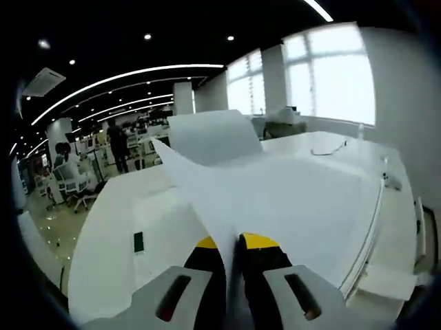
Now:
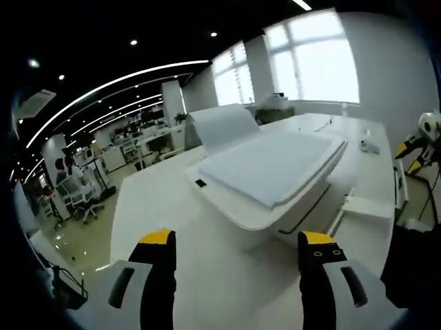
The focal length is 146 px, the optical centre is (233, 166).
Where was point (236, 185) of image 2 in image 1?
hidden
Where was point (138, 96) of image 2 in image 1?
[149, 93]
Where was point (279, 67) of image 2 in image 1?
[294, 79]
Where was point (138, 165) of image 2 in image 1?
[137, 163]
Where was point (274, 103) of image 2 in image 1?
[285, 117]
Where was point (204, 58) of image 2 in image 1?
[219, 63]
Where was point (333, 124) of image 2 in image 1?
[347, 147]
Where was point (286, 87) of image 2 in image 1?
[299, 101]
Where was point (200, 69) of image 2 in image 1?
[214, 74]
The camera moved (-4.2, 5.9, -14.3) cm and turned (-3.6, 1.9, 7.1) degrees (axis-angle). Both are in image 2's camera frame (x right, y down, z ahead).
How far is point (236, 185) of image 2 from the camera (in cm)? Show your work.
In image 1: hidden, so can't triangulate
Depth by eye: about 22.4 cm
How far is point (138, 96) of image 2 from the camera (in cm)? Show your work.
In image 1: (149, 93)
Lens distortion: too large to triangulate
Depth by eye: about 456.6 cm
